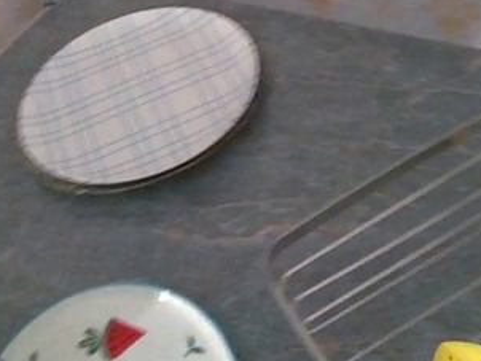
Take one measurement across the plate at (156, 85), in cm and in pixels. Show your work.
Actual size: about 25.6 cm
Edge pixels: (26, 153), (253, 40)
Size in pixels = sqrt((253 - 26)^2 + (153 - 40)^2) = 254 px
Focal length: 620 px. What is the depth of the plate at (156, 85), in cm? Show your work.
Depth = focal length * actual size / size in pixels = 620 * 25.6 / 254 = 62.5 cm
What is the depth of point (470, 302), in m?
0.443
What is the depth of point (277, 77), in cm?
64.9
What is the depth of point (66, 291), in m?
0.533
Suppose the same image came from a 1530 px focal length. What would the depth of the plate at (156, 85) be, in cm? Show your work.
Depth = focal length * actual size / size in pixels = 1530 * 25.6 / 254 = 154.2 cm
